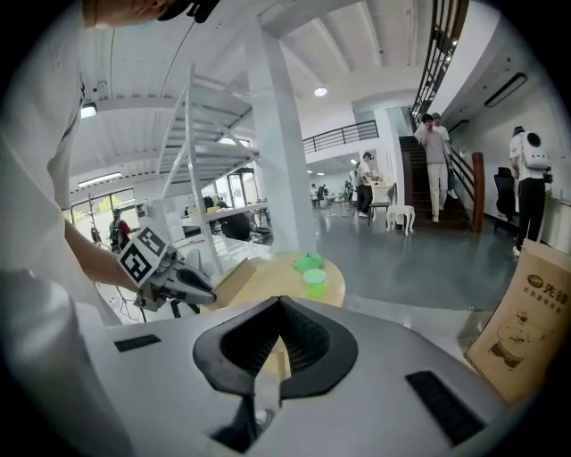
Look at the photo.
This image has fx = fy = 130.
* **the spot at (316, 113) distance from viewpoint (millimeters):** 4724
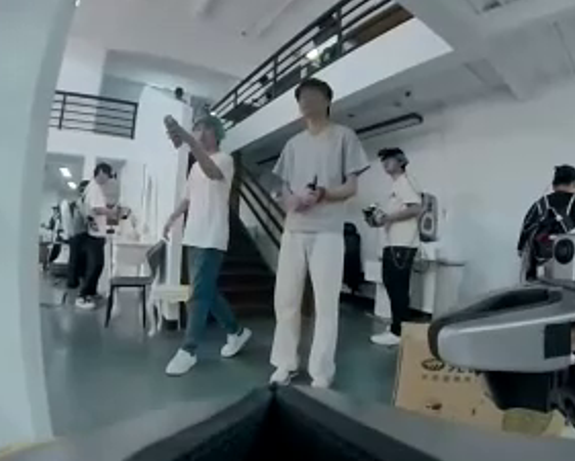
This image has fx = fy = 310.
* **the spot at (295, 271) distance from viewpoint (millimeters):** 1829
